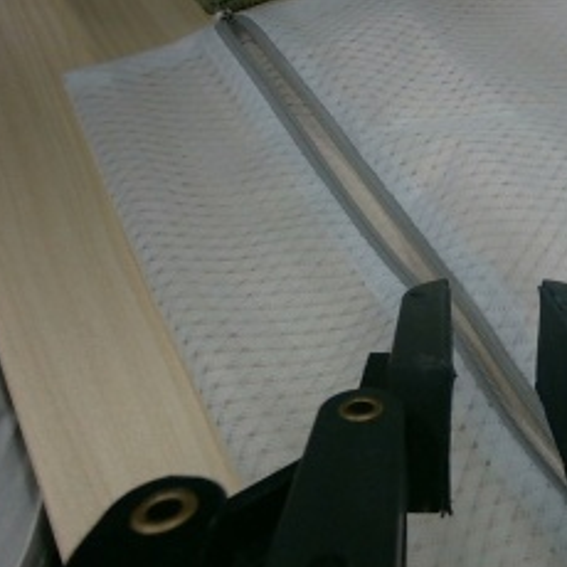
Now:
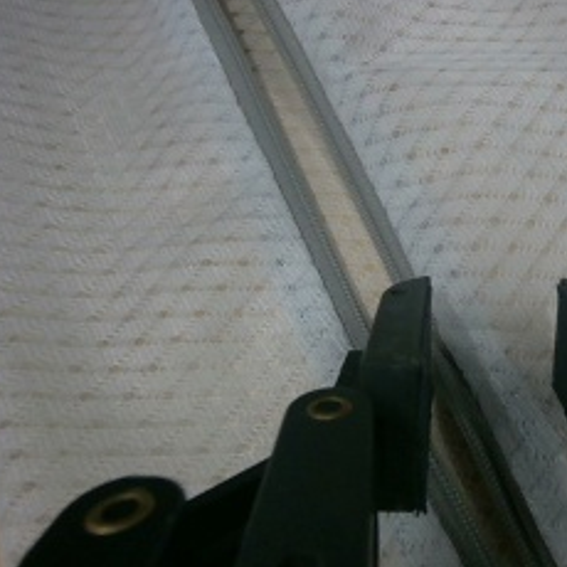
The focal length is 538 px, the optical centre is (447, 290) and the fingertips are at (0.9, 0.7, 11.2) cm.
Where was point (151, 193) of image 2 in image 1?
[254, 206]
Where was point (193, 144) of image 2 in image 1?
[278, 176]
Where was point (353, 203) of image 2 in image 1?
[389, 216]
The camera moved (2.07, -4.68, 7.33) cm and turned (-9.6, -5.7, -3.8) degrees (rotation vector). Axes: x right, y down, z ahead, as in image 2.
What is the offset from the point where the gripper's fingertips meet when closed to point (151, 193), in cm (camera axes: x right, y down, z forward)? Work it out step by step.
Match in image 1: (254, 206)
Lens distortion: small
With the camera's turn undone = (254, 206) rotated by (9.6, 5.7, 3.8) degrees = (315, 103)
Shift in x = 315 − 151 = 164 px
Pixels from centre = 315 − 447 = -132 px
Depth = (focal length × move right − pixels from centre × move ahead) / shift = (538 × 2.07 − (-132) × 7.33) / 164 = (1113.66 − (-967.56)) / 164 = 2081.22 / 164 = 12.7 cm
Right of the camera = (x − centre x) × depth / focal length = (151 − 447) × 12.7 / 538 = -7.0 cm
Down from the camera = (y − centre y) × depth / focal length = (193 − 290) × 12.7 / 538 = -2.3 cm
Offset = (right, down, depth) − fingertips = (-7.0, -2.3, 12.7) − (0.9, 0.7, 11.2) = (-7.9, -3.0, 1.5) cm
If I closed now, would that point be between the fingertips? no
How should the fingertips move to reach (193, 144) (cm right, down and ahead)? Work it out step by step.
Match in image 1: (278, 176)
Lens distortion: small
With the camera's turn undone = (278, 176) rotated by (9.6, 5.7, 3.8) degrees = (339, 72)
Shift in x = 339 − 193 = 146 px
Pixels from centre = 339 − 447 = -108 px
Depth = (focal length × move right − pixels from centre × move ahead) / shift = (538 × 2.07 − (-108) × 7.33) / 146 = (1113.66 − (-791.64)) / 146 = 1905.3 / 146 = 13.0 cm
Right of the camera = (x − centre x) × depth / focal length = (193 − 447) × 13.0 / 538 = -6.1 cm
Down from the camera = (y − centre y) × depth / focal length = (144 − 290) × 13.0 / 538 = -3.5 cm
Offset = (right, down, depth) − fingertips = (-6.1, -3.5, 13.0) − (0.9, 0.7, 11.2) = (-7.0, -4.2, 1.8) cm
If I closed now, would that point be between the fingertips? no
